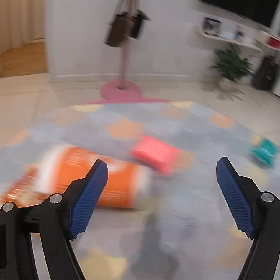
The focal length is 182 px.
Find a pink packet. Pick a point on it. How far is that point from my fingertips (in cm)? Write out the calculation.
Where the fingertips would meet: pixel (162, 162), depth ≈ 13.1 cm
Pink packet: pixel (155, 154), depth ≈ 23.9 cm
Ahead = object depth - fingertip depth = 23.9 - 13.1 = 10.8 cm
Right of the fingertips ≈ -0.9 cm
Down from the fingertips ≈ 1.8 cm
Distance = sqrt(ahead^2 + right^2 + down^2) = sqrt(10.8^2 + (-0.9)^2 + 1.8^2) = 11.0 cm
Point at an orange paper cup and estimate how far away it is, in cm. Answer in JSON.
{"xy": [118, 181], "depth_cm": 16.6}
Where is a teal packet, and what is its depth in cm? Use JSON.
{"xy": [263, 153], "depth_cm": 27.6}
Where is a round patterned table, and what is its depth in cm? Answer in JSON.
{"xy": [163, 259], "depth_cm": 15.4}
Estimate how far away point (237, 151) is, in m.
0.30
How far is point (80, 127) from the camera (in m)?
0.27
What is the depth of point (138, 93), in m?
1.57
